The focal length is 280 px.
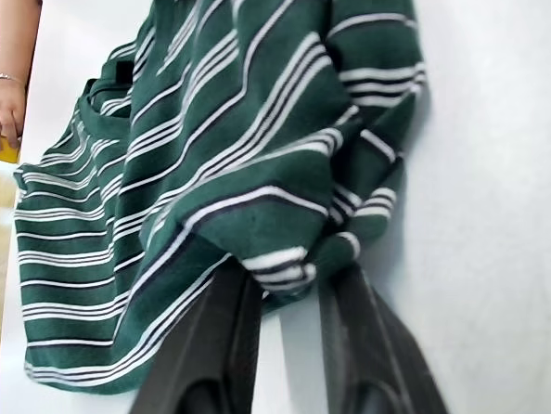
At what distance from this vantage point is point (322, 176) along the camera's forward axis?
75mm

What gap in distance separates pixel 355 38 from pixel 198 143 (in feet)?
0.23

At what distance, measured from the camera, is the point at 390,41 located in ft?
0.27

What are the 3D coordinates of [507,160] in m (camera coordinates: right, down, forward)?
(0.057, -0.011, 0.069)

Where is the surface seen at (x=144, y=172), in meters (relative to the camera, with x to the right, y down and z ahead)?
(-0.071, -0.019, 0.156)

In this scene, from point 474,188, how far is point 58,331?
0.726ft

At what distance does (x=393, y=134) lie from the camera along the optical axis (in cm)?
8.0

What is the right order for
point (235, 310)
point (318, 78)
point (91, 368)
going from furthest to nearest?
point (91, 368) > point (318, 78) > point (235, 310)

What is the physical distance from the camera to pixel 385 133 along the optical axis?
80 mm

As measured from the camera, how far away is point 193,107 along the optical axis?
0.13 meters

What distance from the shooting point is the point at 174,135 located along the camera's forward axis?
0.15 m

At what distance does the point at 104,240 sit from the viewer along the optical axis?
18.5cm

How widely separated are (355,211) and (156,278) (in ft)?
0.23

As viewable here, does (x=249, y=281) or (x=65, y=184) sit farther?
(x=65, y=184)

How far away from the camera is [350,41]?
0.09m

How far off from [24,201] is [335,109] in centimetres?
26.4

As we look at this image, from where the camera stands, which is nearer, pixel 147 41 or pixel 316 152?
pixel 316 152

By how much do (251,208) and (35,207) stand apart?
0.24 meters

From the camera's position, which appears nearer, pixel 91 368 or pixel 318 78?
pixel 318 78

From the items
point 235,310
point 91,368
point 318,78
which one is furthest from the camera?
point 91,368

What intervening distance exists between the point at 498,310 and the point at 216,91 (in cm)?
11.9

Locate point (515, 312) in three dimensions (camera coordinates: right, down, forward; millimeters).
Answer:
(56, 25, 64)

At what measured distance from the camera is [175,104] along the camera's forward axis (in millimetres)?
157
